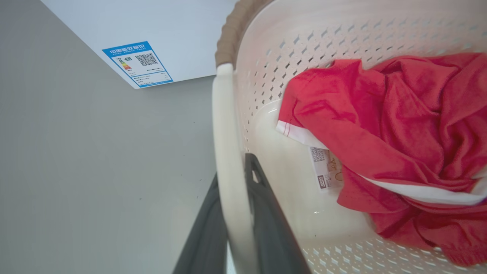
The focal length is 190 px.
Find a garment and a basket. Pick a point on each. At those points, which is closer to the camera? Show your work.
Garment: at (394, 115), depth ≈ 18.3 cm
Basket: at (286, 36), depth ≈ 14.7 cm
Compare the depths: 14.7 < 18.3
Closer to the camera: basket
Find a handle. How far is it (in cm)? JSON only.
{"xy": [227, 43], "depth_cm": 9.5}
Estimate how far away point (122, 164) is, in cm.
22.9
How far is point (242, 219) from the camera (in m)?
0.068
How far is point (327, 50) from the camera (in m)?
0.178
